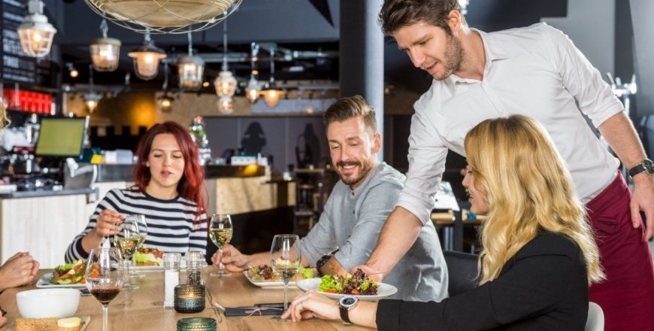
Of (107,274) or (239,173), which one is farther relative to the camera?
(239,173)

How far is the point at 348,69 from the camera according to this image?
5527 millimetres

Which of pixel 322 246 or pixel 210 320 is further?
pixel 322 246

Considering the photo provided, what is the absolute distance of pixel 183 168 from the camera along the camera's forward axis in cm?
351

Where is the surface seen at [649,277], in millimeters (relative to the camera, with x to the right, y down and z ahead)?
(1029, 356, 2369)

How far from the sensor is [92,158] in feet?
21.8

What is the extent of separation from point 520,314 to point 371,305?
36 centimetres

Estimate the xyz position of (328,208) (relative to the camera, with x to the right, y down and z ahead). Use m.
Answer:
(0.01, 0.19, 3.20)

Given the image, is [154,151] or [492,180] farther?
[154,151]

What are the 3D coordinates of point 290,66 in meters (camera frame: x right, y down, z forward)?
(-0.78, -2.13, 15.98)

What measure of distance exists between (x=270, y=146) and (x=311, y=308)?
16.3 meters

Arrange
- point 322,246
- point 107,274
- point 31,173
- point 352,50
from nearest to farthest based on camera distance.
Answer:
point 107,274
point 322,246
point 352,50
point 31,173

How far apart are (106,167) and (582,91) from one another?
5.74 metres

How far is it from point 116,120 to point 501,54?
1631 centimetres

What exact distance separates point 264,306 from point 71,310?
50 cm

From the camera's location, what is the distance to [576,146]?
7.89ft

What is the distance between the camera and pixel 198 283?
6.83 feet

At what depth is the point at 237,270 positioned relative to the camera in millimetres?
2791

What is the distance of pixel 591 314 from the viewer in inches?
68.9

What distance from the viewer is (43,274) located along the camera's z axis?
283cm

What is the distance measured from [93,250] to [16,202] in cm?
407

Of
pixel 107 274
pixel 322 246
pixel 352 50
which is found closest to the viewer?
pixel 107 274

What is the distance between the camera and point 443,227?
6988 mm
